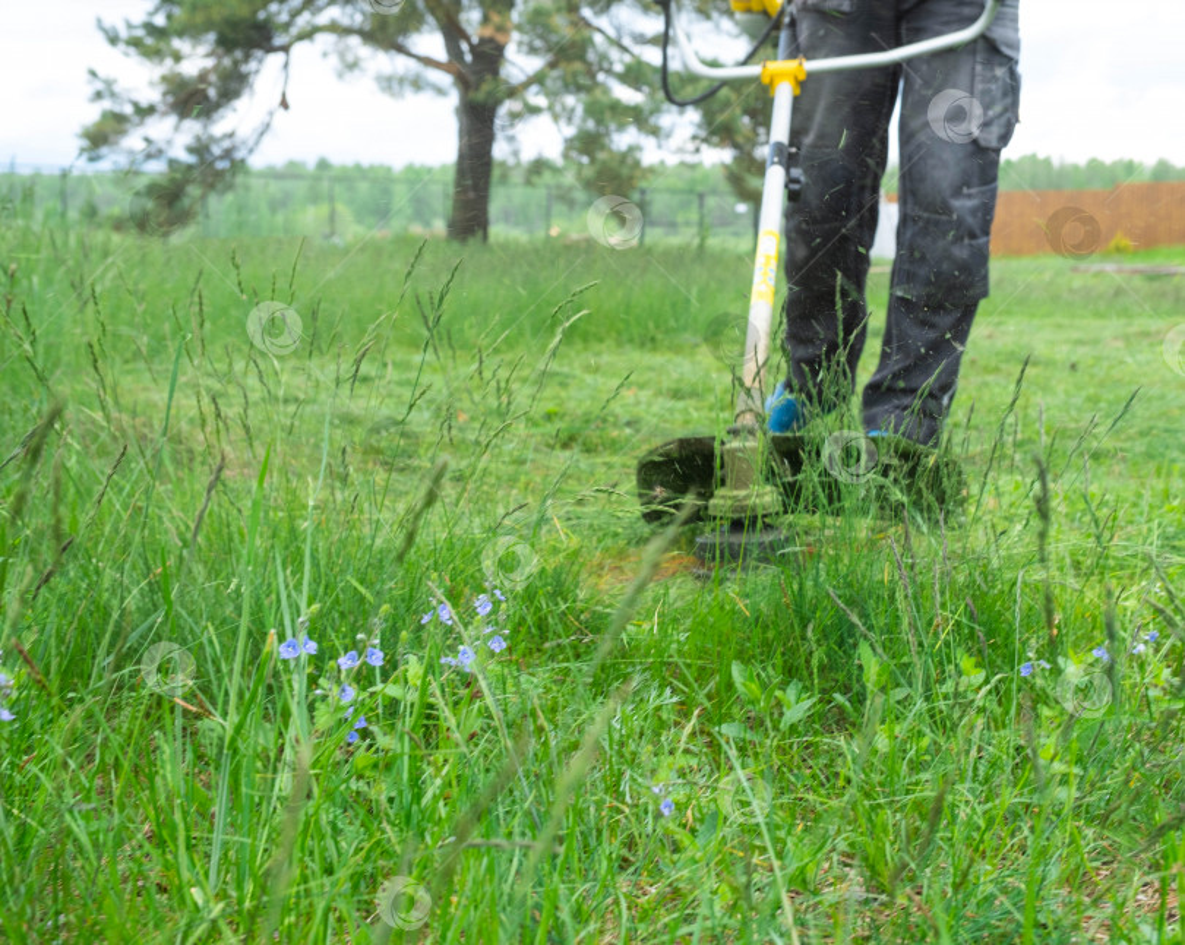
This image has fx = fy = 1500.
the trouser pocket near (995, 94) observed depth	9.8 feet
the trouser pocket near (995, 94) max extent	0.7 feet
